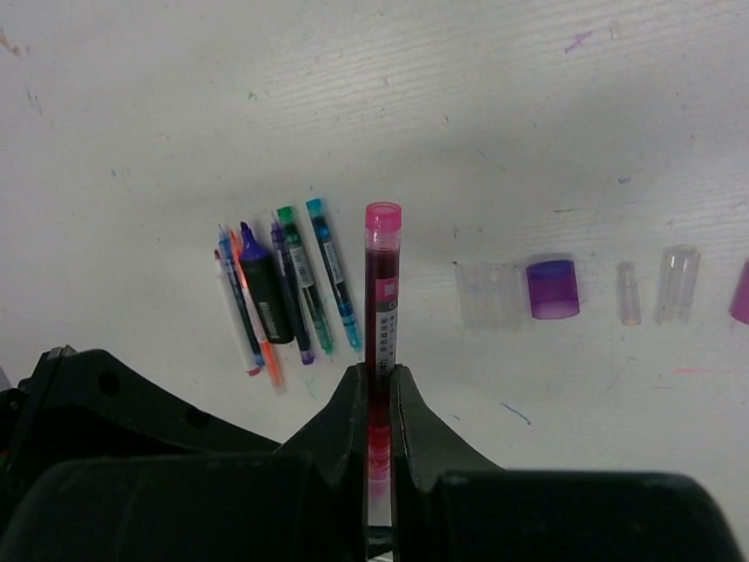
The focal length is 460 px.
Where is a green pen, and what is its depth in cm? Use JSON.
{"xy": [306, 275], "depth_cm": 33.5}
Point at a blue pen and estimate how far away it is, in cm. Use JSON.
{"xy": [316, 210], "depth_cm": 31.0}
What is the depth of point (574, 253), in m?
0.261
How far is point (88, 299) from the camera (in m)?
0.462
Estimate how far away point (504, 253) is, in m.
0.277
